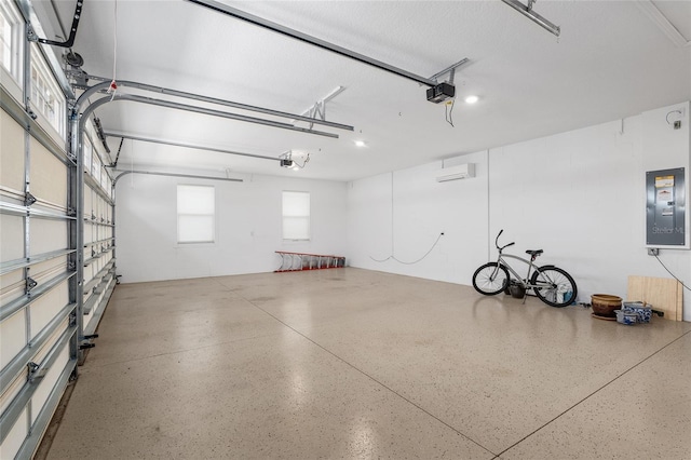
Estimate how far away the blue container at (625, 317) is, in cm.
379.3
